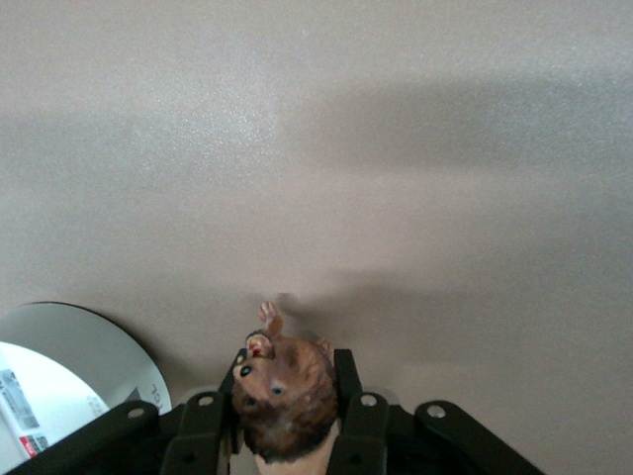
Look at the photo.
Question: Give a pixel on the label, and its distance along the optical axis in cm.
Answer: [59, 372], 16.4 cm

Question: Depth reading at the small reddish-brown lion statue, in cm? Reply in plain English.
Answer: The small reddish-brown lion statue is at a depth of 11.3 cm.

